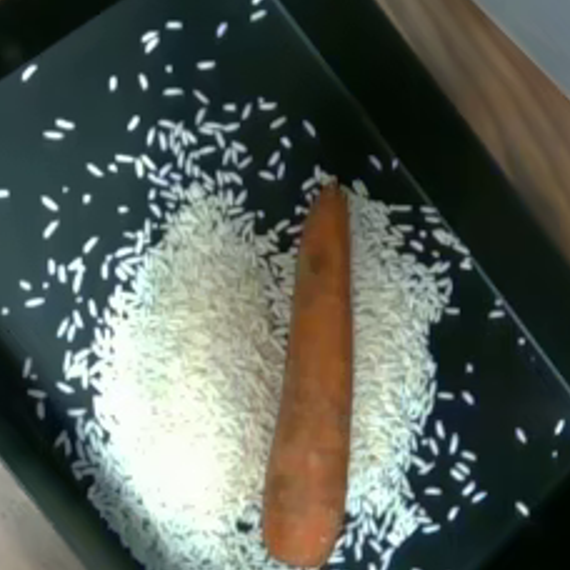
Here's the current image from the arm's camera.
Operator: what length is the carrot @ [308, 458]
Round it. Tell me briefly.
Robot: That's around 13 centimeters.
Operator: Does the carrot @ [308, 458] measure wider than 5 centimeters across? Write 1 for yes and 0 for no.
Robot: 0
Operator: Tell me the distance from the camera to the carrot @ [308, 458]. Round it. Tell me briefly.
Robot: Looks like 26 centimeters.
